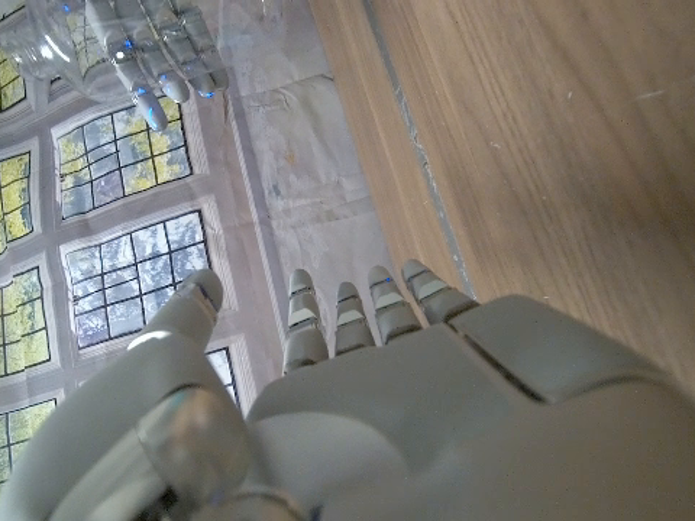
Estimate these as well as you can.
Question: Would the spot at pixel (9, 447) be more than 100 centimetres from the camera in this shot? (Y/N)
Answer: N

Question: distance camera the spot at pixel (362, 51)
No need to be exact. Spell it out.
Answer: Thirty-eight centimetres

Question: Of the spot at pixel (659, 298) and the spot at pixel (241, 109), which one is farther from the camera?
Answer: The spot at pixel (241, 109)

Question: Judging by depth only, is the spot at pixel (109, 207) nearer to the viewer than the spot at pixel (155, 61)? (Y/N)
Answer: N

